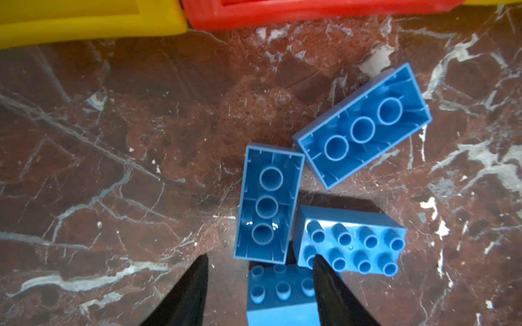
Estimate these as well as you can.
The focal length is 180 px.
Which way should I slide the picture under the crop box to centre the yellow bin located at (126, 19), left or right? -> right
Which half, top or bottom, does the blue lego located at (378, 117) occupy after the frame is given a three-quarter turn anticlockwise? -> bottom
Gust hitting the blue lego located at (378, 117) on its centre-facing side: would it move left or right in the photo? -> right
